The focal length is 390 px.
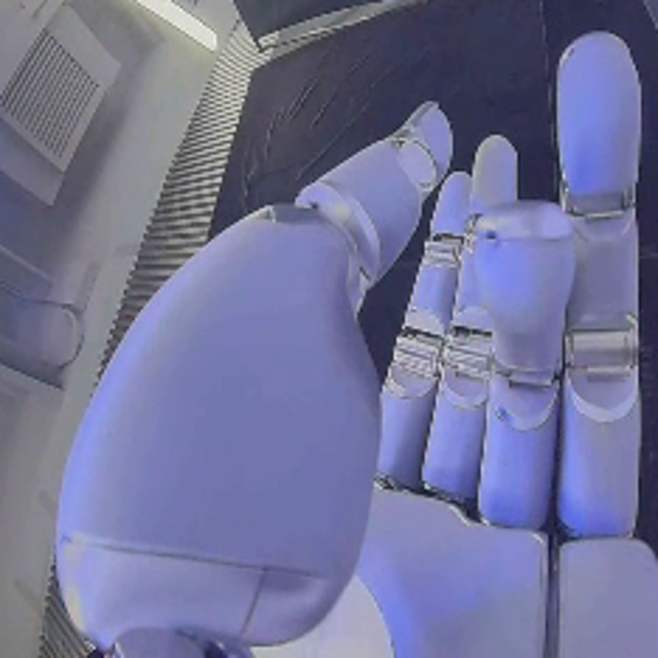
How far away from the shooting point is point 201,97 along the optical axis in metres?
1.577

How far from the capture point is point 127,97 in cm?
175.4

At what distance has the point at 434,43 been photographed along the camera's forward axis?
0.977 m

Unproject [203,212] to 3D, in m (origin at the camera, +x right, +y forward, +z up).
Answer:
(-0.433, 1.248, 0.314)

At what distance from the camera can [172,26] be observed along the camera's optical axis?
1521 mm

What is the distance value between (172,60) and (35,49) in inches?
31.86

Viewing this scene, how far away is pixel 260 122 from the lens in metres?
1.262

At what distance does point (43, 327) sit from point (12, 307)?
6.27 inches

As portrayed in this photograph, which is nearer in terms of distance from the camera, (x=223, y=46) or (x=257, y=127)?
(x=257, y=127)

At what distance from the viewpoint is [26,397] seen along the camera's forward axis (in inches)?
52.61

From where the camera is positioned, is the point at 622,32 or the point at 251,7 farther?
the point at 251,7

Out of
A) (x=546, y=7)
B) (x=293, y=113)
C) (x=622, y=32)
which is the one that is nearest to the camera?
(x=622, y=32)

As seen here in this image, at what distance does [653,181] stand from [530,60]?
1.341 ft

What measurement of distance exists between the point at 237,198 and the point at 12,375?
3.716 ft

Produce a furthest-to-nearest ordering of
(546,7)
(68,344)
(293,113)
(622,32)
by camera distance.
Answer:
(68,344), (293,113), (546,7), (622,32)

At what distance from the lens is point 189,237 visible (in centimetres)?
124.5

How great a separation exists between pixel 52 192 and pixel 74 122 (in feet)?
1.026

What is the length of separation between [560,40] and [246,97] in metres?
1.130

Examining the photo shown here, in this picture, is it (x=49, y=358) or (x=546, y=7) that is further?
(x=49, y=358)

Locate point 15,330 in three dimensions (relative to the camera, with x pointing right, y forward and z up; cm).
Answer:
(-135.2, 134.8, -4.6)

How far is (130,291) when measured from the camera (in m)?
1.341

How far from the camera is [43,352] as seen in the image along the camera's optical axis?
1.403 metres

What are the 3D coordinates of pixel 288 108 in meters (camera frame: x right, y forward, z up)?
(-0.144, 1.209, 0.600)
